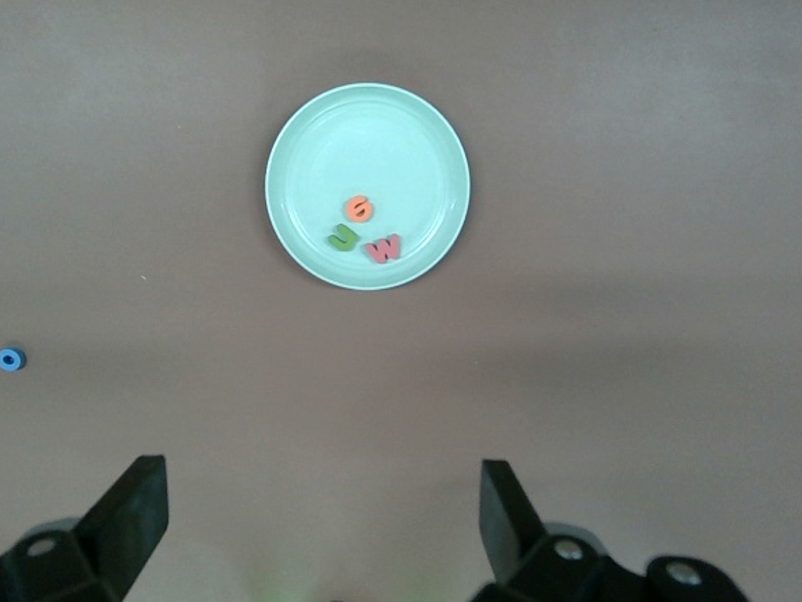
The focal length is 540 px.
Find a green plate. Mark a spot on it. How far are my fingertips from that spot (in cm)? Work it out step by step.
Where the fingertips would meet: pixel (328, 471), depth ≈ 16.4 cm
Green plate: pixel (362, 131), depth ≈ 52.5 cm
Ahead = object depth - fingertip depth = 52.5 - 16.4 = 36.1 cm
Right of the fingertips ≈ 0.9 cm
Down from the fingertips ≈ -20.2 cm
Total distance = √(ahead² + right² + down²) = √(36.1² + 0.9² + (-20.2)²) = 41.4 cm
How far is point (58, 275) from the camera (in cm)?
55.9
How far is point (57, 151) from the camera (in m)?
0.531
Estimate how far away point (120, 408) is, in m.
0.592
